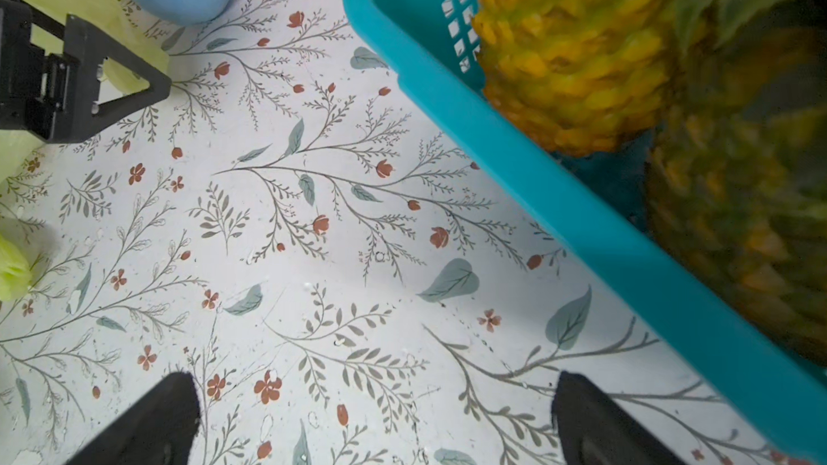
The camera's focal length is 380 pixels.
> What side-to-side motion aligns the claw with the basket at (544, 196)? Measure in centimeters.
right: 4.9 centimeters
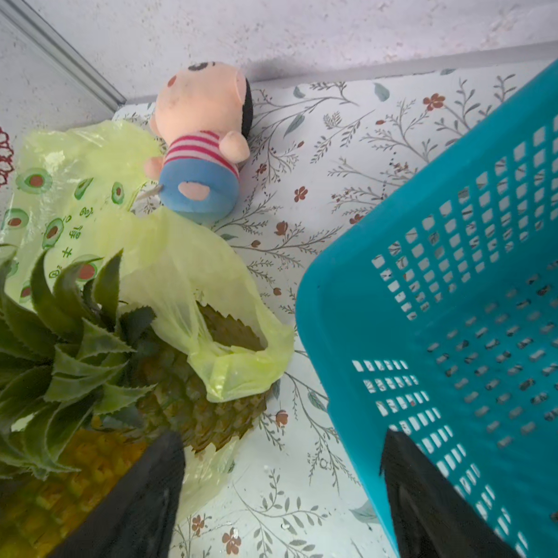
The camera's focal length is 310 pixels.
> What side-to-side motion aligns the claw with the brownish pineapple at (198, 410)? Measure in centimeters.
left: 5.4 centimeters
